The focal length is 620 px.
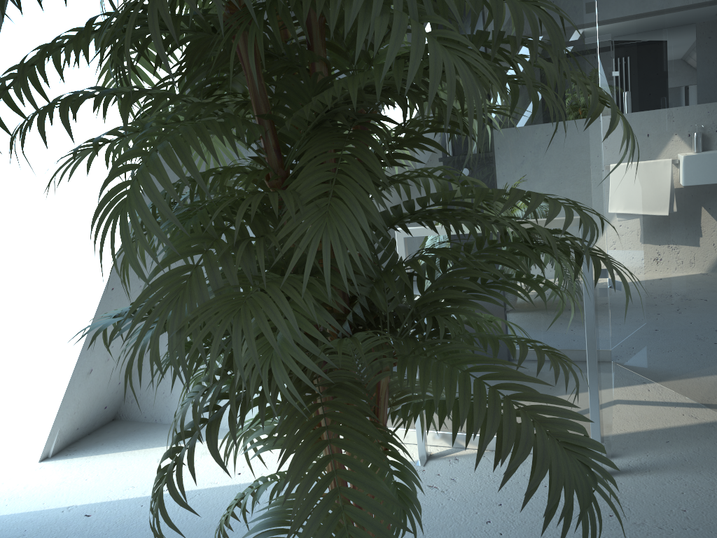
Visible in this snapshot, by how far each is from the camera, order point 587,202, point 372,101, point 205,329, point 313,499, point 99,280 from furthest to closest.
point 99,280, point 587,202, point 372,101, point 313,499, point 205,329

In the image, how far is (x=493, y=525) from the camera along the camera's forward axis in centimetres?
185

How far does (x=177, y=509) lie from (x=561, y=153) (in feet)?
5.77

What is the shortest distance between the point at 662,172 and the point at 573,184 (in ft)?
2.40

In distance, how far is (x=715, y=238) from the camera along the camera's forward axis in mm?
2275

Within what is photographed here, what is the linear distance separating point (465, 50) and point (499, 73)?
0.20m

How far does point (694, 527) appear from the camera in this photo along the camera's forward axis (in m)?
1.73

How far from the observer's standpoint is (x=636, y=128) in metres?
2.61

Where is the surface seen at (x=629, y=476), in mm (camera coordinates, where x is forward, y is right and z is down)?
(2025, 885, 677)

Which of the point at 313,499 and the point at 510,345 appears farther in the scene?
the point at 510,345

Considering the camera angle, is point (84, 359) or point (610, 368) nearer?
point (84, 359)

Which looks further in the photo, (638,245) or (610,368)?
(610,368)

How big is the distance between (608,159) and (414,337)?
217cm

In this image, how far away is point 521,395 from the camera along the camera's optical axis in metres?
0.80

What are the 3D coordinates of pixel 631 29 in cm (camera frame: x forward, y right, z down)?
(256, 112, -99)

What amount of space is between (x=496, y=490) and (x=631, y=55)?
6.01 feet

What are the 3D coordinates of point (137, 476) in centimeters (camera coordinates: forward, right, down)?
(242, -86, 81)

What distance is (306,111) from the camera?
0.79 m

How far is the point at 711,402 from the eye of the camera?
242 centimetres

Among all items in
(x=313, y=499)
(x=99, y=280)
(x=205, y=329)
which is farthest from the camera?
(x=99, y=280)

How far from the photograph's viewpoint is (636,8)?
2.51 meters

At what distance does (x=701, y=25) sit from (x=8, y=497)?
10.1 ft

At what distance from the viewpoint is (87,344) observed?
95.3 inches
